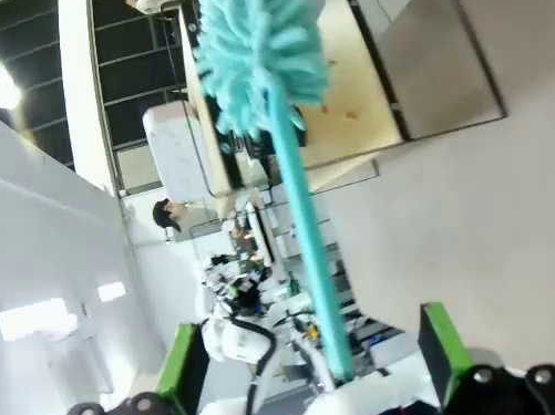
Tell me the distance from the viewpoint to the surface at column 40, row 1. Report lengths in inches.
approximately 175.5 inches

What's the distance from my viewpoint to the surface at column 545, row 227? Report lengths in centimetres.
approximately 40.1 centimetres

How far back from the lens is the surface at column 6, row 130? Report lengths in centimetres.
approximately 255.8 centimetres

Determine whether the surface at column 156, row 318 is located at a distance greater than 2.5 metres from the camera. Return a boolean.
true

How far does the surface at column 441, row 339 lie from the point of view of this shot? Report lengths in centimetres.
approximately 11.6 centimetres

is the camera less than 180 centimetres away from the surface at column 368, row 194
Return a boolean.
true

